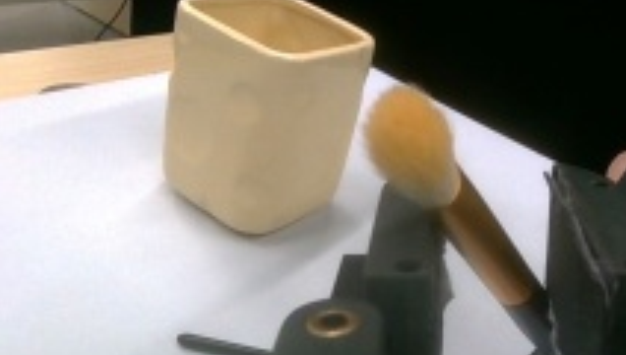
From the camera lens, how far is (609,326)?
70 mm

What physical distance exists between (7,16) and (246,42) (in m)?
1.66

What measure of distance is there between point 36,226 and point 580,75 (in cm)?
91.4

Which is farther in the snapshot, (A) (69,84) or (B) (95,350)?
(A) (69,84)

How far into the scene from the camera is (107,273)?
1.057 feet

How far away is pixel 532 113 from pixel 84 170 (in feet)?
2.85

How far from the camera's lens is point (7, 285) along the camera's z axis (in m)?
0.31

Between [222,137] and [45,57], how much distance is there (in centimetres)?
27.4

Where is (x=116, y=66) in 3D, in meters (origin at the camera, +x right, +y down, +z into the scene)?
(-0.153, -0.089, 0.552)

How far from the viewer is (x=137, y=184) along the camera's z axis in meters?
0.39

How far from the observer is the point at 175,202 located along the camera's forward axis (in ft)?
1.25

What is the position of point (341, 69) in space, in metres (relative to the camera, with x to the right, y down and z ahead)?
(0.016, -0.055, 0.331)

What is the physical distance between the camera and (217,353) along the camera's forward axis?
0.952 ft

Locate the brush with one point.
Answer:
(459, 214)

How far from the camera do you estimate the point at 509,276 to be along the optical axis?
107 mm

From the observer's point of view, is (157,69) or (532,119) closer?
(157,69)

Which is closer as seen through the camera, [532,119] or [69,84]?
[69,84]

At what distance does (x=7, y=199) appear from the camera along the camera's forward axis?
356 millimetres
